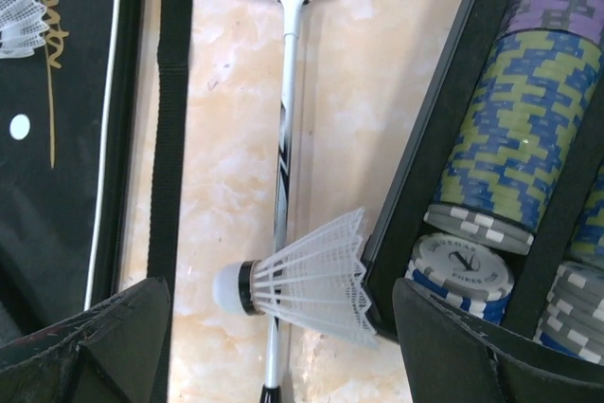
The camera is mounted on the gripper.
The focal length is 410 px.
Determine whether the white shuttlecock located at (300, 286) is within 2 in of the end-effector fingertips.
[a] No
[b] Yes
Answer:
b
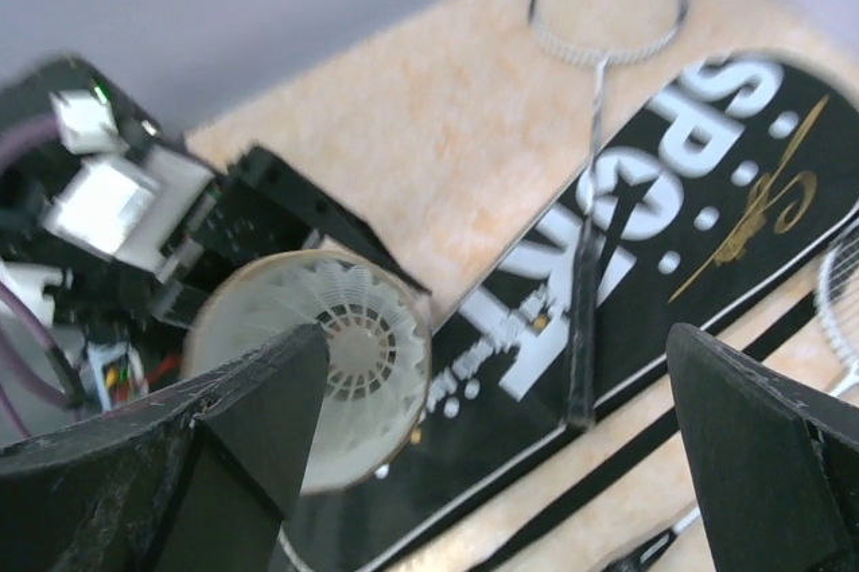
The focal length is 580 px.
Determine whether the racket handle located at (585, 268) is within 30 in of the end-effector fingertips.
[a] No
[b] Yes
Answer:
b
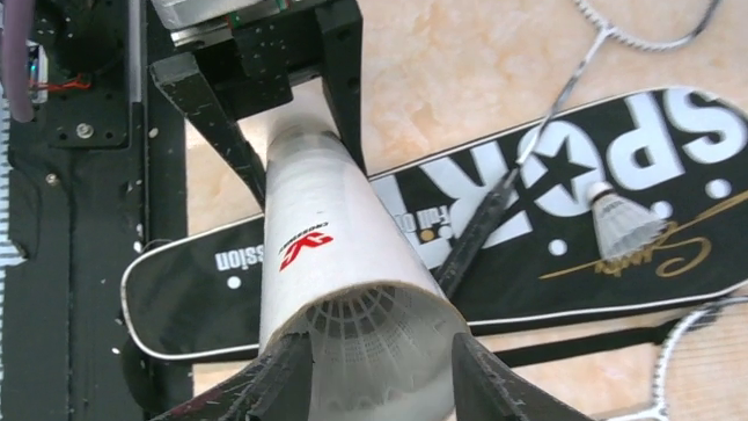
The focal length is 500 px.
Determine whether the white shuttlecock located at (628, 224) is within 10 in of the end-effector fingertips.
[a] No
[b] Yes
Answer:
a
